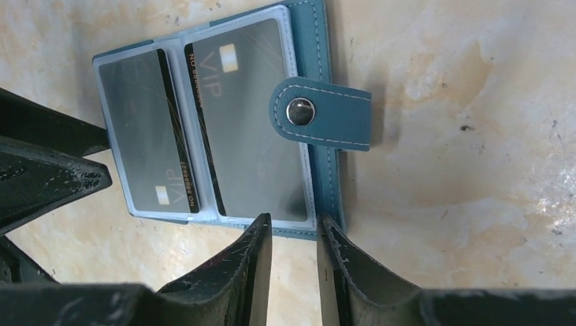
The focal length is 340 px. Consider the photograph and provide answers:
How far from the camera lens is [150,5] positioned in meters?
0.184

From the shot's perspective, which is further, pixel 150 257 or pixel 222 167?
pixel 150 257

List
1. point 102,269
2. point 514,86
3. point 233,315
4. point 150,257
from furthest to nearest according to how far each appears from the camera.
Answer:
point 102,269 → point 150,257 → point 514,86 → point 233,315

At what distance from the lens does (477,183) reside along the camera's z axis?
0.120 metres

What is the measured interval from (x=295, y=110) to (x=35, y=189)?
0.135 metres

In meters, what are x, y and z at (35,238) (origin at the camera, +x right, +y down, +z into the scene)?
(-0.241, 0.072, 0.332)

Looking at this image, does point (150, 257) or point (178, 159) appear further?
point (150, 257)

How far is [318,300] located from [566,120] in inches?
5.13

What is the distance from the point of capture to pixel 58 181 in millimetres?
170

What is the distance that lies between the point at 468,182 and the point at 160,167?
152 millimetres

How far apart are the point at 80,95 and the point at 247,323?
220 millimetres

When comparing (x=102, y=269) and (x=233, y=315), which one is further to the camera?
(x=102, y=269)

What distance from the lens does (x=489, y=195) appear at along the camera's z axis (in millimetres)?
119

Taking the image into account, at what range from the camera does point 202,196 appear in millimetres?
180

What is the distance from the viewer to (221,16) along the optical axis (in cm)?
16.2

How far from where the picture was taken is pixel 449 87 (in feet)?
0.389

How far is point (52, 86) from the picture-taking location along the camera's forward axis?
9.91 inches

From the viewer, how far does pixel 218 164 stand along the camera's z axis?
0.168m

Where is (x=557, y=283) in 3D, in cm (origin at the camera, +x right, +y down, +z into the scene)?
(9.6, 4.3, 11.4)

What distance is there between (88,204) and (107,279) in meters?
0.064

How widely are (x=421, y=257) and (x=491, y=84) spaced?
0.072 m

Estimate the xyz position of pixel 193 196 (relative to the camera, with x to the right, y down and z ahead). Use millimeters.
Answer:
(-50, 18, 182)

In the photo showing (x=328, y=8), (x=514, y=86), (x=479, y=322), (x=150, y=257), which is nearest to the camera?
(x=479, y=322)
